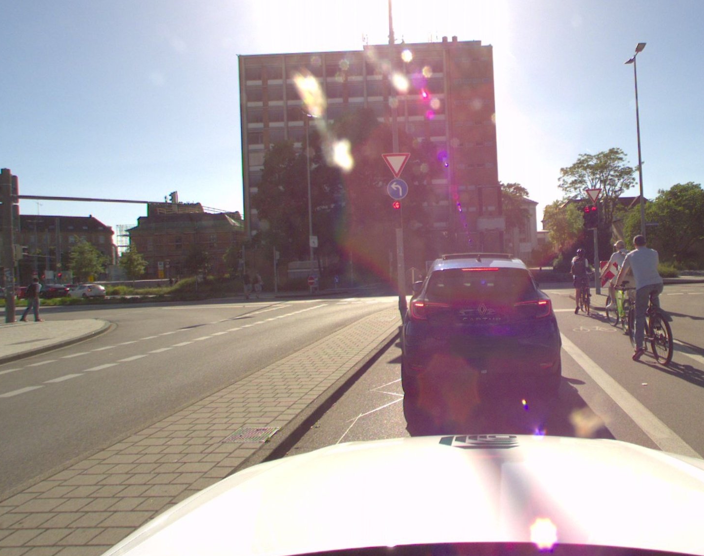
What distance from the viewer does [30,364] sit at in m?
10.6

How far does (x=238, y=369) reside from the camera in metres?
7.61

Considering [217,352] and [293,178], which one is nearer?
[217,352]

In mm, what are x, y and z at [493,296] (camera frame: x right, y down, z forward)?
(1509, 199, 4844)

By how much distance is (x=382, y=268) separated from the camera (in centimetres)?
5847

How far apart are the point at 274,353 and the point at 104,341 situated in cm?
673

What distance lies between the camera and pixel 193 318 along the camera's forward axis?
18.4m

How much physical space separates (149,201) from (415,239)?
3134 centimetres

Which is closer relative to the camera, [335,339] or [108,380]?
[108,380]

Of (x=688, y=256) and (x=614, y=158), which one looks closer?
(x=688, y=256)

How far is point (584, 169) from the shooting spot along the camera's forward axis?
62.3 metres

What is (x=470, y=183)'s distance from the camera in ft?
252

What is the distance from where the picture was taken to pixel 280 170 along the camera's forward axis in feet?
176

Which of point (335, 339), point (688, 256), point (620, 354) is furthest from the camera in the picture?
point (688, 256)

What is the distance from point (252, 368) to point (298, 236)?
48325mm

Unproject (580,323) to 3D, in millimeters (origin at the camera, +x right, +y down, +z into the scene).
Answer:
(5112, 1037, 9822)

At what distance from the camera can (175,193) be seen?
3031cm

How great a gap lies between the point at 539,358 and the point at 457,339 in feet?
2.89

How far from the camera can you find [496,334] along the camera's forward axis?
4.78m

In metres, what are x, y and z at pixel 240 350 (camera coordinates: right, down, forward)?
(-1.90, 1.31, 9.60)

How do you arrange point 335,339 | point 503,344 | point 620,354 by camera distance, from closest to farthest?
point 503,344
point 620,354
point 335,339

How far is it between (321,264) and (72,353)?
58.8 m

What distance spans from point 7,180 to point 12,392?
18883mm
